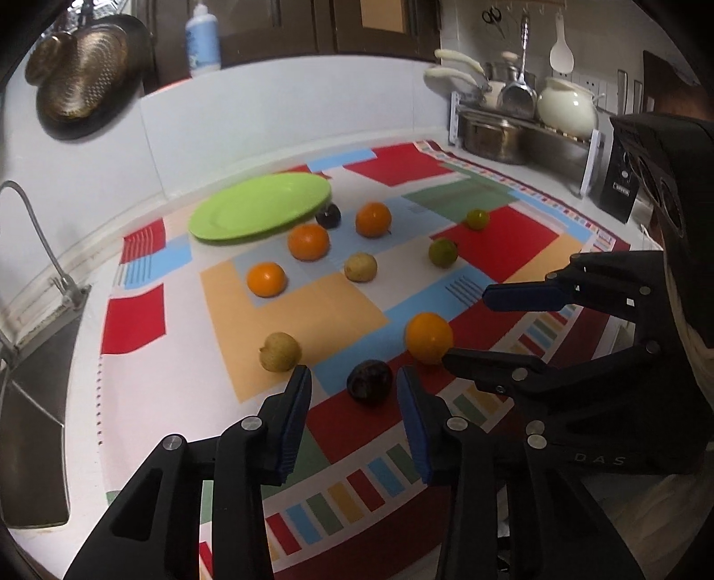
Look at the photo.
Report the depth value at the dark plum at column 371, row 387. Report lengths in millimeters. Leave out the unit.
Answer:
152
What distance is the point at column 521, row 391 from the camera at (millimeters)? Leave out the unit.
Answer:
87
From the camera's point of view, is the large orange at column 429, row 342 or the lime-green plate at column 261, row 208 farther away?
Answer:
lime-green plate
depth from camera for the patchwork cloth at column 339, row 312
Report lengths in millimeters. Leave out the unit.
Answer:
220
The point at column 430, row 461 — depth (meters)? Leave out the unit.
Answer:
0.066
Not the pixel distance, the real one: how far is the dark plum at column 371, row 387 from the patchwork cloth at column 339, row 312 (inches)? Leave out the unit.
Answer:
3.2
